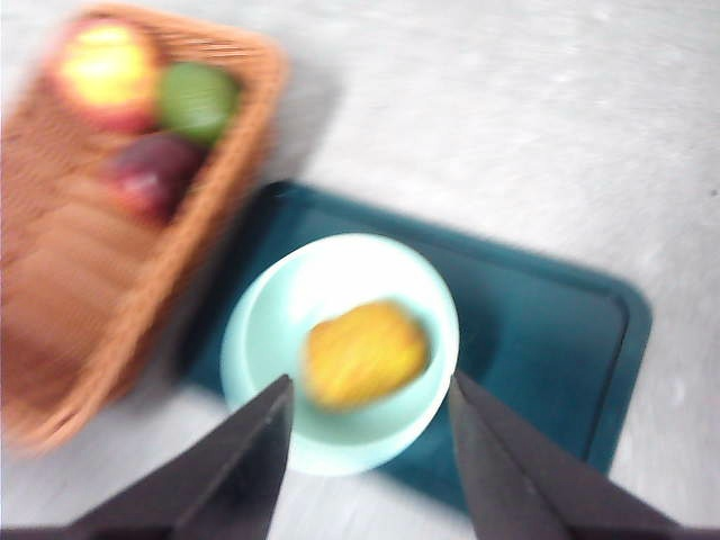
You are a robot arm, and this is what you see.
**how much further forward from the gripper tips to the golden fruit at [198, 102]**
9.7 inches or so.

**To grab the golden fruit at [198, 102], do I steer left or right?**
Left, as far as I can tell.

